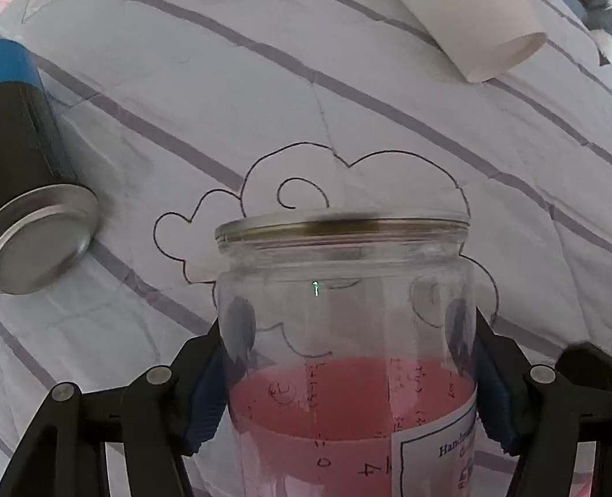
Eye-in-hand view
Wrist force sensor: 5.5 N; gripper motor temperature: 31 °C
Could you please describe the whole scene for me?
A clear jar with a lid and some pink contents is held between the dark fingers of a gripper. Beneath it is a pale fabric with grey stripes and a dark outline drawing of a cloud-like shape. A dark cylinder with a blue band lies at the left, and a whitish cup-like object lies near the top right.
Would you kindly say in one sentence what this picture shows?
It shows a gripper holding a transparent, lidded jar with something pink inside, above a pale striped fabric.
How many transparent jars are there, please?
One transparent jar.
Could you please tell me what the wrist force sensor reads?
The wrist force sensor reads 5.5 N.
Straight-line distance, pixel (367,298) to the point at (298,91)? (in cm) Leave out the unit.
11.9
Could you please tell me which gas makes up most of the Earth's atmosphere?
Nitrogen makes up most of the Earth's atmosphere.
